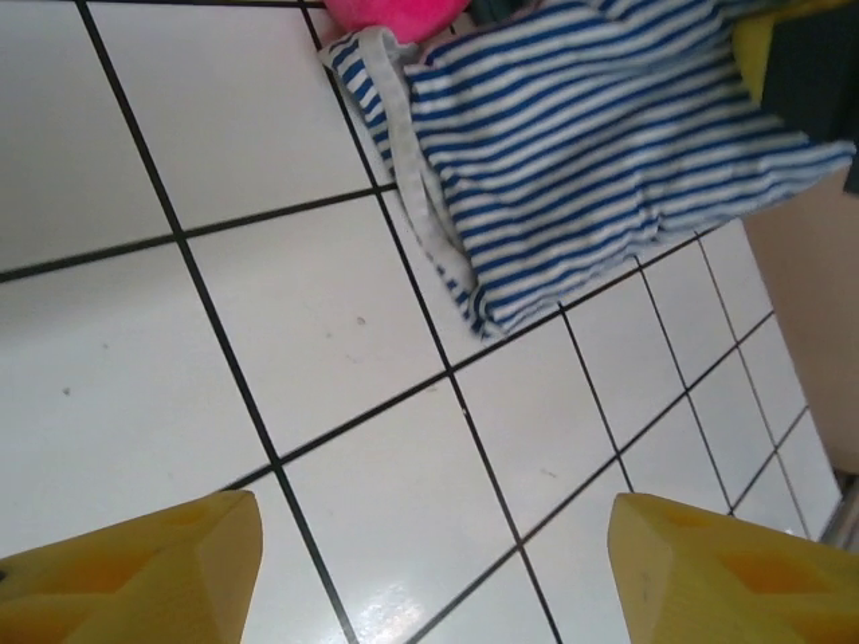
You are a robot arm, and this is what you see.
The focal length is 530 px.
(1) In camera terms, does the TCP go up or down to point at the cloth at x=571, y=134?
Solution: Up
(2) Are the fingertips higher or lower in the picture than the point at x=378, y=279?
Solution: Lower
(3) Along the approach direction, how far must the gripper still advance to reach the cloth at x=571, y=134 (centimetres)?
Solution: ~21.5 cm
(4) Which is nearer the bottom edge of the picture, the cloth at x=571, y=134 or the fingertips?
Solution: The fingertips
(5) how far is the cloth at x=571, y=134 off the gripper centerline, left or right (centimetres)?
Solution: Right 7.0 cm
